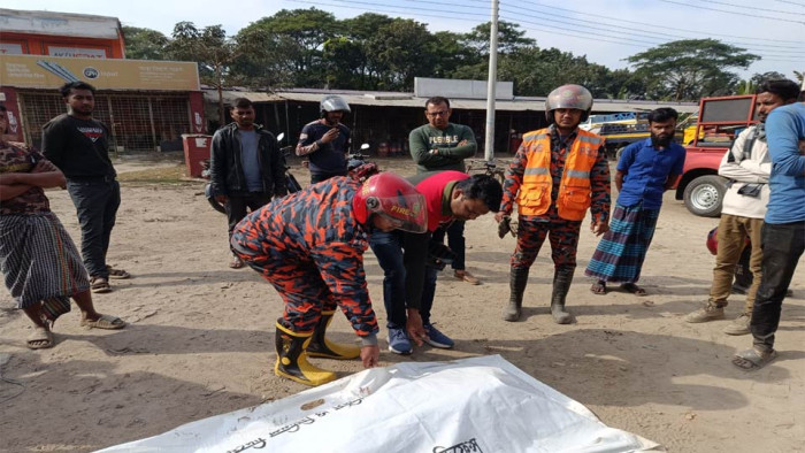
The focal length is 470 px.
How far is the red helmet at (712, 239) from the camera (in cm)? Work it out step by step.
Edge pixels: (715, 226), (714, 255)
Physical size ~ 26.4 cm
Apparent size = sqrt((715 - 714)**2 + (255 - 226)**2) = 29 px
Depth = focal length * physical size / apparent size = 470 * 26.4 / 29 = 427.9 cm
